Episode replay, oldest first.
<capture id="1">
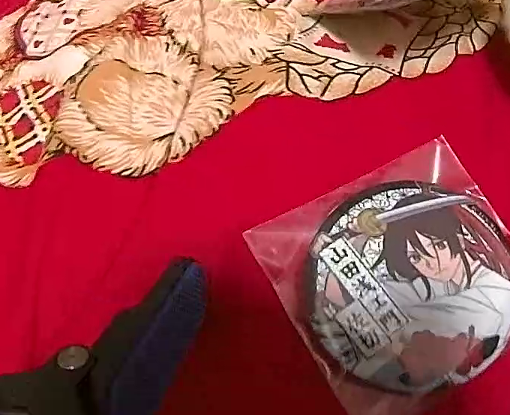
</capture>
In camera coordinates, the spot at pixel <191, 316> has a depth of 11.1 cm.
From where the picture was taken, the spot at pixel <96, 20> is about 20.2 cm away.
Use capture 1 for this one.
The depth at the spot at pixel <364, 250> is 11.5 cm.
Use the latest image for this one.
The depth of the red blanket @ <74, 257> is 13.4 cm.
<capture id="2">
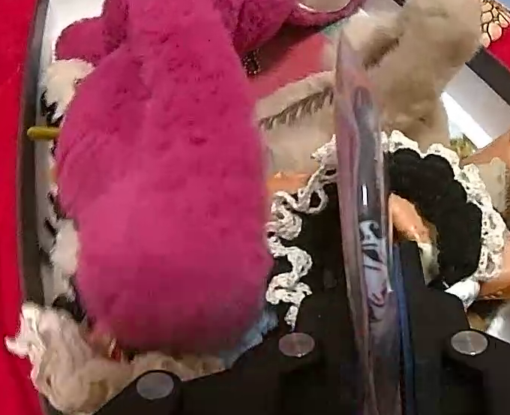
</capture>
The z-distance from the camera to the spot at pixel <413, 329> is 8.2 cm.
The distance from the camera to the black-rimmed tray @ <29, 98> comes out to 19.4 cm.
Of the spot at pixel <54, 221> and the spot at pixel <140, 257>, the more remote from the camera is the spot at pixel <54, 221>.
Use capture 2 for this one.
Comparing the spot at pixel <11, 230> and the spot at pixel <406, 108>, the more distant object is the spot at pixel <11, 230>.
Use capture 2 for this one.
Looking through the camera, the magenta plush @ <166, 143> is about 10.4 cm away.
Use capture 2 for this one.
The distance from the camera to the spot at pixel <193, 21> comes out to 12.4 cm.
